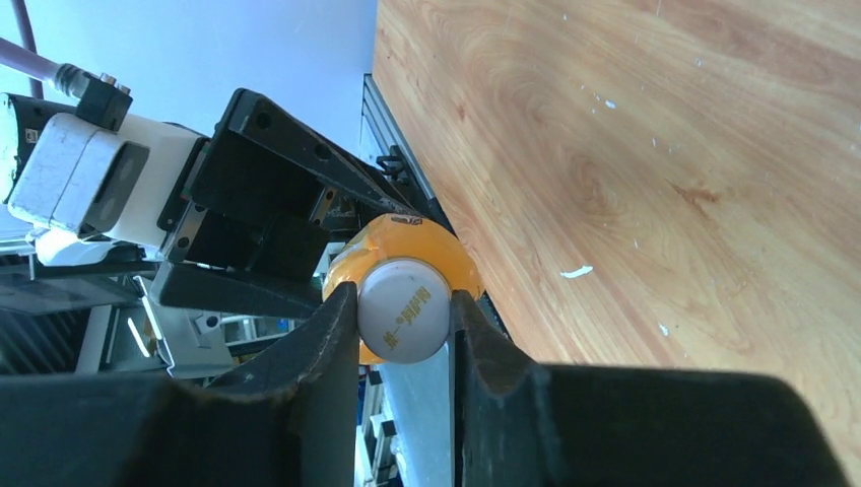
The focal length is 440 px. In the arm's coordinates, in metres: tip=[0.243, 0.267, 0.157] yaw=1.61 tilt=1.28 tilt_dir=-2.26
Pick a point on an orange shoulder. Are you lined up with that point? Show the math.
Orange shoulder: pixel (452, 254)
Going straight down, the gripper lands at: (704, 256)
Error right in the image ≈ -0.006 m
Error up in the image ≈ 0.010 m
Image right, in the arm's axes = (cos(yaw), sin(yaw)) = (cos(1.61), sin(1.61)) = (-0.039, 0.999)
Image up, in the arm's axes = (-sin(yaw), cos(yaw)) = (-0.999, -0.039)
Move = error right * image right + error up * image up = -0.006 * (-0.039, 0.999) + 0.010 * (-0.999, -0.039) = (-0.010, -0.006) m
New position = tip + move = (0.243, 0.267) + (-0.010, -0.006) = (0.233, 0.261) m
Distance to move = sqrt((-0.010)^2 + (-0.006)^2) = 0.012 m
Lined up (within 0.02 m)? 0.012 < 0.02, so yes
